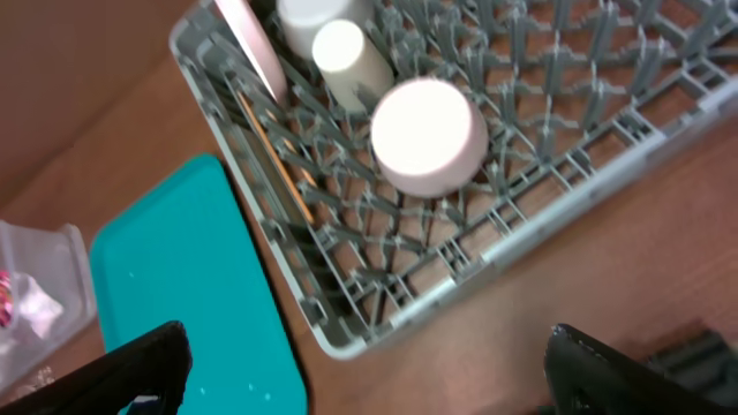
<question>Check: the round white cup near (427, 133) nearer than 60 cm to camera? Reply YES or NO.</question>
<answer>YES</answer>
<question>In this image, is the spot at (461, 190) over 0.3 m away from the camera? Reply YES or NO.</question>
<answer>YES</answer>
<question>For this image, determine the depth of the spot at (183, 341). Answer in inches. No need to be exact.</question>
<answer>About 4 in.</answer>
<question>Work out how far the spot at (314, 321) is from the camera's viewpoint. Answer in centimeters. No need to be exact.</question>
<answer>The depth is 36 cm.</answer>
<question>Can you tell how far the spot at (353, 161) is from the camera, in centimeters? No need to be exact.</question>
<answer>Estimated at 44 cm.</answer>
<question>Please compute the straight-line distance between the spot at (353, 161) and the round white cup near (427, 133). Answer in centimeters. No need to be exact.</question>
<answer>I get 12 cm.</answer>
